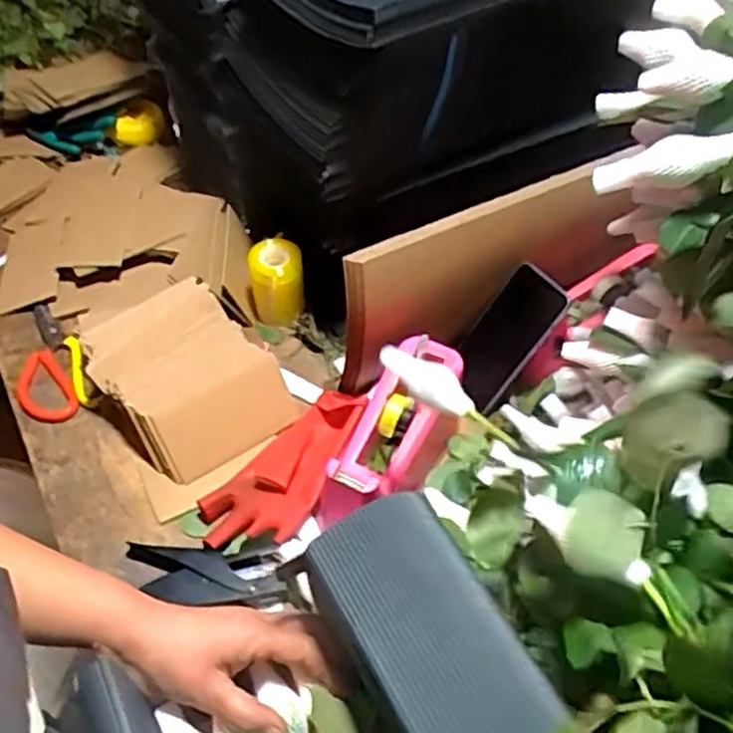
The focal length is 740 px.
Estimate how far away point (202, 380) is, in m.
0.78
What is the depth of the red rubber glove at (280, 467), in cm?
73.4
